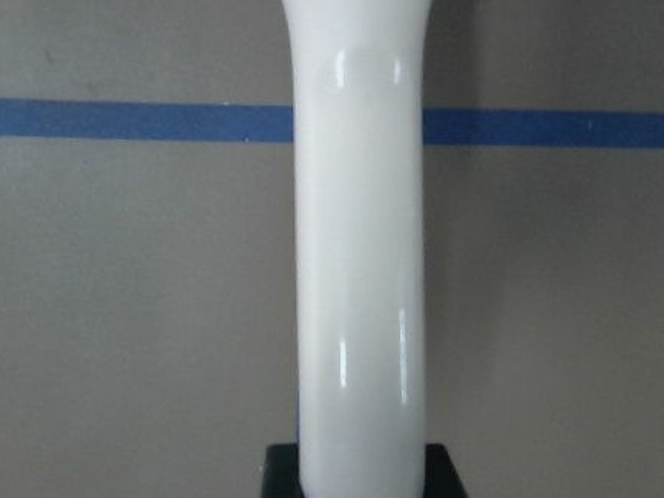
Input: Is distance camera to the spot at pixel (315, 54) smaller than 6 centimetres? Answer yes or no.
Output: No.
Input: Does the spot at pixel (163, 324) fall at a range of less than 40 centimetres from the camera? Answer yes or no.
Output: Yes.
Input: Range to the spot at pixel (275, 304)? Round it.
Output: Roughly 21 centimetres.
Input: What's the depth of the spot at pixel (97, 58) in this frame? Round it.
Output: Roughly 17 centimetres.
